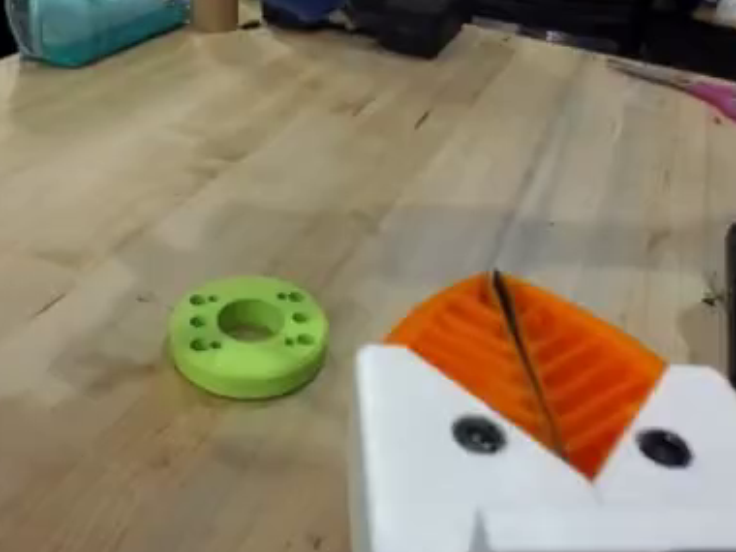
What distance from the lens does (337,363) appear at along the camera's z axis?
16.00 inches

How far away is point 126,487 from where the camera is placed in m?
0.324

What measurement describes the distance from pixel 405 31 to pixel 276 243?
43.3 centimetres

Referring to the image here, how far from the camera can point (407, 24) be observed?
818 millimetres

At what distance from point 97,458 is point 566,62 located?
2.463ft

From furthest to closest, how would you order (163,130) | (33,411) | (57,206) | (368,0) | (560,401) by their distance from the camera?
(368,0) > (163,130) > (57,206) > (33,411) > (560,401)

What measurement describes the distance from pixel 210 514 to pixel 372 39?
27.12 inches

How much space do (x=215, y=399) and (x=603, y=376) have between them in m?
0.273

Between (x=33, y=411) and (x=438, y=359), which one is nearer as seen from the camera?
(x=438, y=359)

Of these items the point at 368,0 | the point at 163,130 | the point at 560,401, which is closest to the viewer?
the point at 560,401

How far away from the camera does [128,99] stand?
65.8 centimetres

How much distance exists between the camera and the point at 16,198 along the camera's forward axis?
503 mm

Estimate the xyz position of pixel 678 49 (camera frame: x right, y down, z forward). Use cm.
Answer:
(79.3, -58.1, 184.2)

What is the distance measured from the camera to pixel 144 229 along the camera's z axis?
490 millimetres

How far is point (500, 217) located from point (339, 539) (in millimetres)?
313

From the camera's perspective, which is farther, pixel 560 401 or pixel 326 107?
pixel 326 107

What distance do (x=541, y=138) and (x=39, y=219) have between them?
45.8cm

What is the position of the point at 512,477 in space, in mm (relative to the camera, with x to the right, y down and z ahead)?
(21, 30, 106)

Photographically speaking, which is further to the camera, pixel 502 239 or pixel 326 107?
pixel 326 107

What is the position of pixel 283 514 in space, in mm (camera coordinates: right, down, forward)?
(-39, 109, 323)

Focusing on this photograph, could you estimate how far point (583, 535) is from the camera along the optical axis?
0.284ft

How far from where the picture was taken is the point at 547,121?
72.7 centimetres

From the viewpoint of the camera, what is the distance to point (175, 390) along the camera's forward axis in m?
0.374
